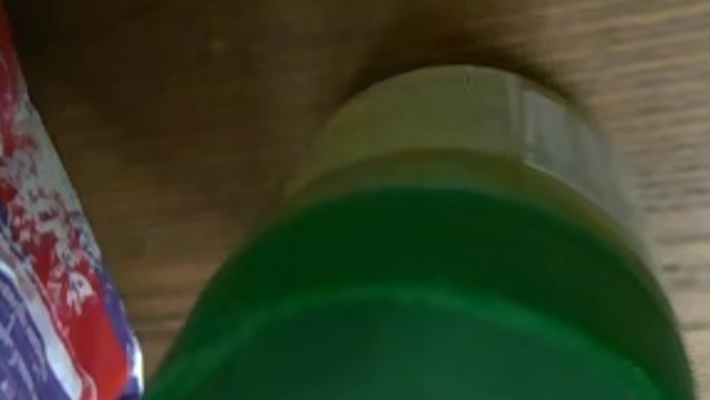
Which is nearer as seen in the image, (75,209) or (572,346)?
(572,346)

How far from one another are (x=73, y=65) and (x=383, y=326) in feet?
0.362

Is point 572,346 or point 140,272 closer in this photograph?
point 572,346

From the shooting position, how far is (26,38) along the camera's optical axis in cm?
16.3

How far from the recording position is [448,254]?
7.8 cm

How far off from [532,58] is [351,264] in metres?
0.081

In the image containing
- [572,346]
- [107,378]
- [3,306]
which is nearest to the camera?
[572,346]

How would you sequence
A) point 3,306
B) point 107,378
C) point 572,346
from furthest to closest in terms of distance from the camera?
point 107,378
point 3,306
point 572,346

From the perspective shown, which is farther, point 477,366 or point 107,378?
point 107,378

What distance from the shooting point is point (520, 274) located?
0.251 ft

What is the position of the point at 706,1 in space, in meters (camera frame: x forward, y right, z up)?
(0.136, 0.062, 0.035)

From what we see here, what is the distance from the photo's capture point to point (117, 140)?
0.167 m

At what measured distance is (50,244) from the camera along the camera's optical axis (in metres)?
0.151

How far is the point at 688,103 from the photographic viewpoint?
143mm

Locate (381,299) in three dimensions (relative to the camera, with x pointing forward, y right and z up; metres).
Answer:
(0.075, 0.003, -0.009)

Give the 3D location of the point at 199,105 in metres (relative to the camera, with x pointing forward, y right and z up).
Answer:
(0.161, -0.029, 0.018)

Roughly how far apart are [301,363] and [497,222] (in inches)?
0.95

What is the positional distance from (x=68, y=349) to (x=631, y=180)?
109mm

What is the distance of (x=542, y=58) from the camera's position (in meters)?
0.145

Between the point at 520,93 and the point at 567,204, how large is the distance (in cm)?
4.7

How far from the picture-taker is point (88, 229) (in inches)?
6.77

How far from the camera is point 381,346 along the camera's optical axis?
0.251 ft
